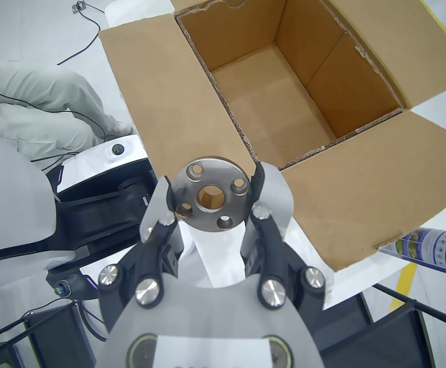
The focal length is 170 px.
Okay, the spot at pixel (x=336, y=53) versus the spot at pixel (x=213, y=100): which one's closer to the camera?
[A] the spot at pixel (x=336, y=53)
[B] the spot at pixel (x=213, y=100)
[B]

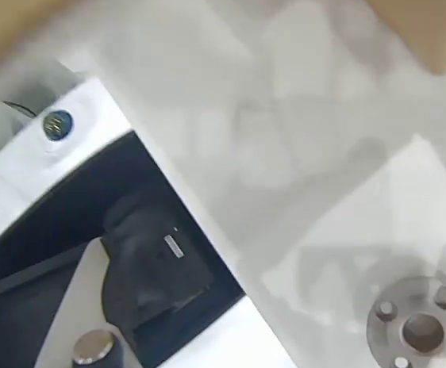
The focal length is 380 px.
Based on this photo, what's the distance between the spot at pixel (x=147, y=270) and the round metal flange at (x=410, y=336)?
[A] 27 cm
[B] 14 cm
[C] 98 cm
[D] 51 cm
[D]

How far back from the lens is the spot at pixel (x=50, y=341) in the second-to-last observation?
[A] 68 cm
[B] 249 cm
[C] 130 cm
[A]

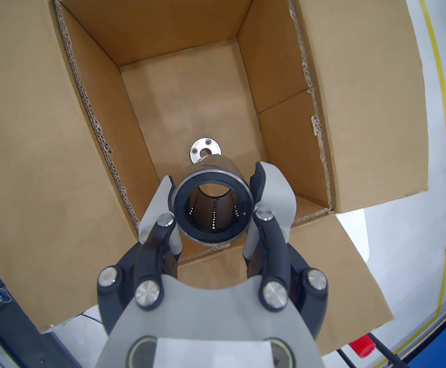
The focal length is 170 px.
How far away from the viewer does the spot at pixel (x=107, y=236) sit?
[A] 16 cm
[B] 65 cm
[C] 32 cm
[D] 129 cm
[A]

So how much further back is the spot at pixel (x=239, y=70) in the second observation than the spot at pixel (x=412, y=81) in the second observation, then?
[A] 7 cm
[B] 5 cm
[B]

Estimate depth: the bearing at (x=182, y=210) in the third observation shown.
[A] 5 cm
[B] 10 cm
[B]

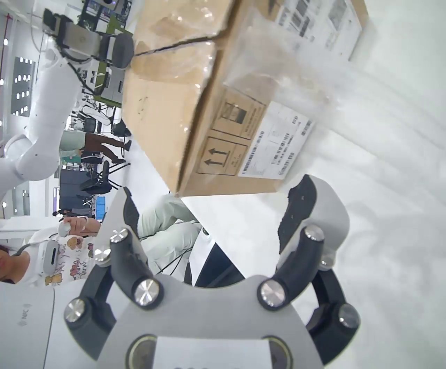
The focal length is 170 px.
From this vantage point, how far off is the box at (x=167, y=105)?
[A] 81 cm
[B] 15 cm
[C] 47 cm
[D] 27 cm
[B]

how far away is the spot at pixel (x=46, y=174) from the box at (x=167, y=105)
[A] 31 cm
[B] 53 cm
[B]

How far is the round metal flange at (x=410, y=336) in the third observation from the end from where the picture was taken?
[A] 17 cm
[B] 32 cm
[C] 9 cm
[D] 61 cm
[A]

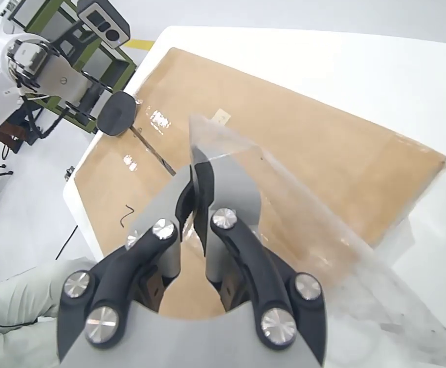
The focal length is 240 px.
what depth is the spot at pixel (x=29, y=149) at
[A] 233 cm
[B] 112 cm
[A]

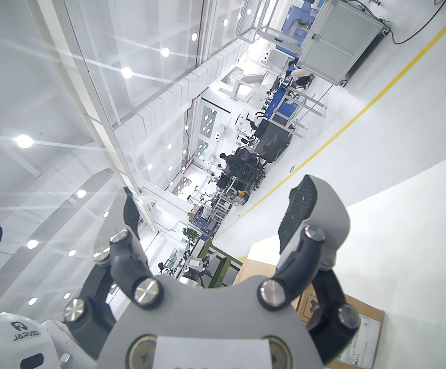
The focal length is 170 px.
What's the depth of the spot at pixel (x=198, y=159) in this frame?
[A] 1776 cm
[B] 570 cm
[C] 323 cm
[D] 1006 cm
[B]

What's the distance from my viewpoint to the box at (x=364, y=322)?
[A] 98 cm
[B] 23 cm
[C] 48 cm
[B]

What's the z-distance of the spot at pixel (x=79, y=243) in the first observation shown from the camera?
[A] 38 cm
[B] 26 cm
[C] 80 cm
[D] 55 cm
[D]

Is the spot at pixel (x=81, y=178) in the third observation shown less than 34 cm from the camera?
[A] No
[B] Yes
[B]

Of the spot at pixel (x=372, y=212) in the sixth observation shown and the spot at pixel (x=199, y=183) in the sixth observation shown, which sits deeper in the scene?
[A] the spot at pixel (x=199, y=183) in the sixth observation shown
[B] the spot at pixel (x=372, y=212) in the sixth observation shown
[A]

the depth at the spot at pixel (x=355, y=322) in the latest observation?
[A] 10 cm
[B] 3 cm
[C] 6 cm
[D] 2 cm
[C]

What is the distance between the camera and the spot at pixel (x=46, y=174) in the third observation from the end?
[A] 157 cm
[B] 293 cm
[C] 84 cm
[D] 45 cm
[D]

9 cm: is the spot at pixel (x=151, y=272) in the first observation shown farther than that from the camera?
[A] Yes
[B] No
[B]

